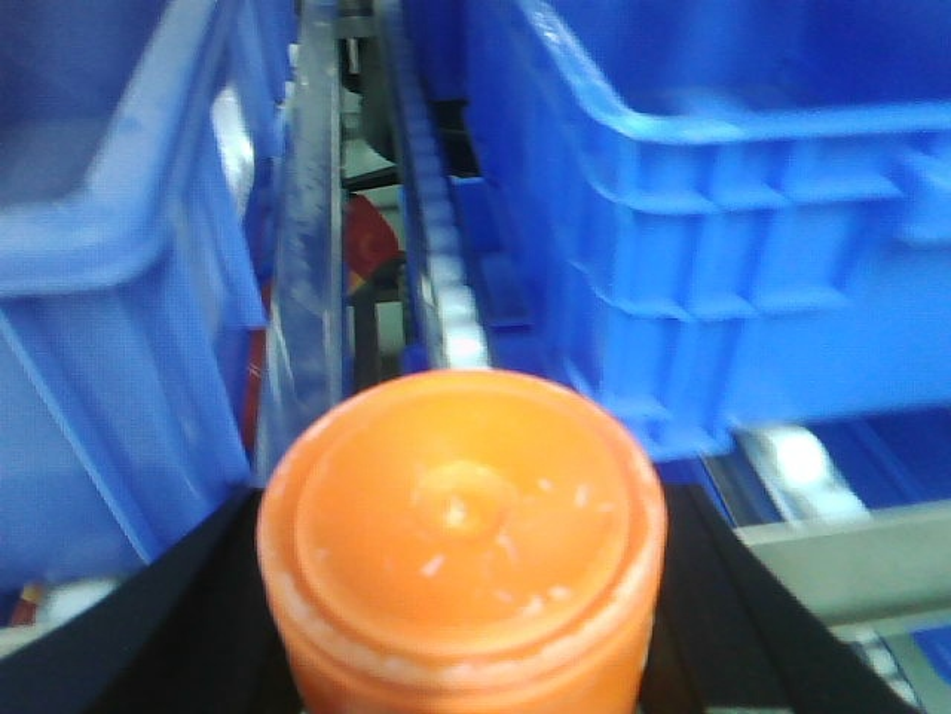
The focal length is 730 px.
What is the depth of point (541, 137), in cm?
36.5
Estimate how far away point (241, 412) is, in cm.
34.0
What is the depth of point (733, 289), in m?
0.29
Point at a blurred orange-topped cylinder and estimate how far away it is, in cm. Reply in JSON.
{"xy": [462, 521], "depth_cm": 8.3}
